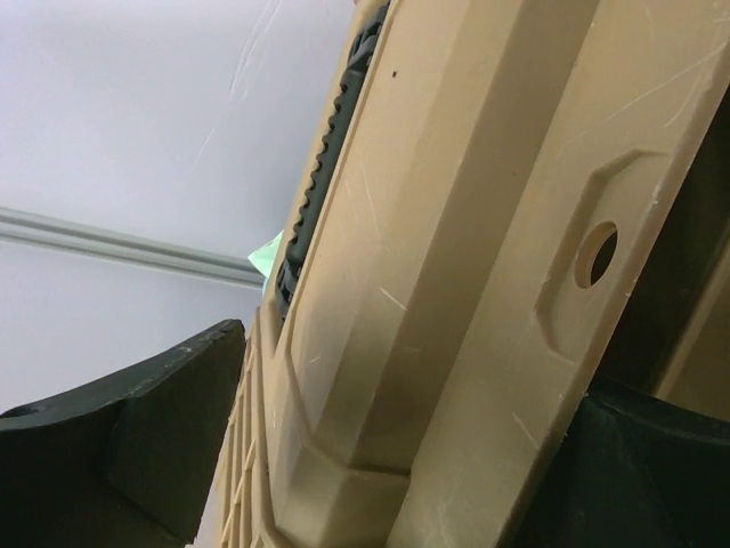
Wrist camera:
Prompt: Find the real distance, not the image one, between the surface at (x=400, y=31) and the surface at (x=423, y=500). Measure in centimeters.
Response: 14.5 centimetres

Prompt: Which would the camera see as farther away: the surface at (x=270, y=186) or the surface at (x=423, y=500)?
Response: the surface at (x=270, y=186)

Prompt: Of the surface at (x=89, y=91) and the surface at (x=549, y=38), which sits deeper in the scene?
Response: the surface at (x=89, y=91)

Prompt: What distance is the surface at (x=104, y=282) from the camera at? Measure in centimeters.
Response: 62.5 centimetres

Prompt: The surface at (x=104, y=282) is how far from the surface at (x=120, y=231)? Measure in centimeters.
Response: 7.6 centimetres

